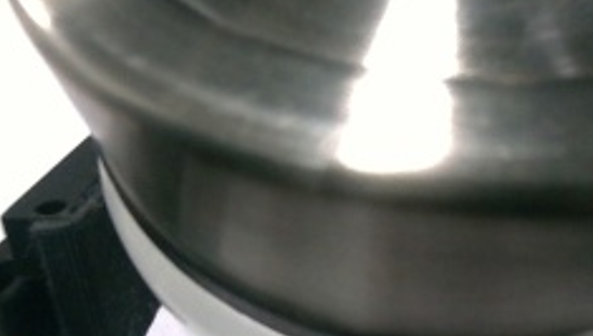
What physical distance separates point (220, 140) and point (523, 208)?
27mm

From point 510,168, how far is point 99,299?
64 mm

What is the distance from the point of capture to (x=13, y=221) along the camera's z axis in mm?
79

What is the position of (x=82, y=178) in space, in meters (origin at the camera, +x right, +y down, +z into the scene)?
(-0.032, 0.002, 0.088)

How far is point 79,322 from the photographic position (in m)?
0.083

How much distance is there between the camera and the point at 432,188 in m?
0.044

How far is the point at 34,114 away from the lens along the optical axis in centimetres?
29.6

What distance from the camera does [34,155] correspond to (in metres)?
0.280

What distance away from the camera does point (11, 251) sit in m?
0.081

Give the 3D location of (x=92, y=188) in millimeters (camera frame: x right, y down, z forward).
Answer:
(-30, 3, 86)

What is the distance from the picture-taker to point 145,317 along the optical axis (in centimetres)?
9.5

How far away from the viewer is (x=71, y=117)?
29.4cm

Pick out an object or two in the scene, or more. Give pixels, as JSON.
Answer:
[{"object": "lid", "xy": [460, 79]}]
